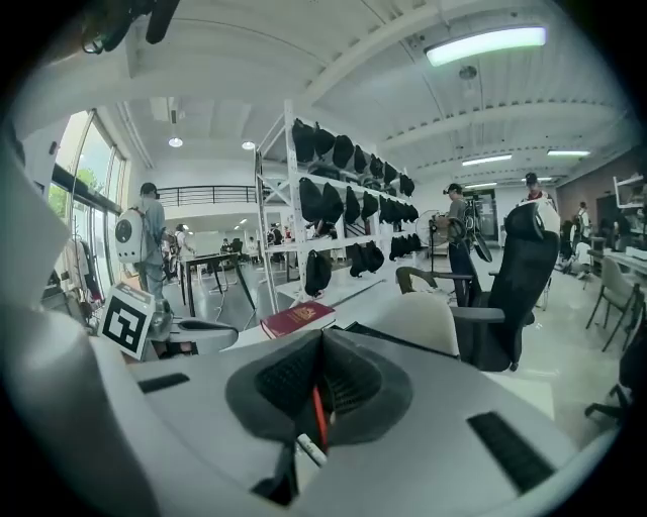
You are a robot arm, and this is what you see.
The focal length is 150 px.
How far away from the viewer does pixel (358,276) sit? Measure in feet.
3.7 feet

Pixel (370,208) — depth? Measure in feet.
3.8 feet

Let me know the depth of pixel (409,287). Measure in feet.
3.9 feet

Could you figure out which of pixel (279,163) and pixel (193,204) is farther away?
pixel (193,204)

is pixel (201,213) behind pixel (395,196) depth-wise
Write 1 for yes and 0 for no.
1

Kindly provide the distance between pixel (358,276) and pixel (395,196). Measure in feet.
4.7 feet

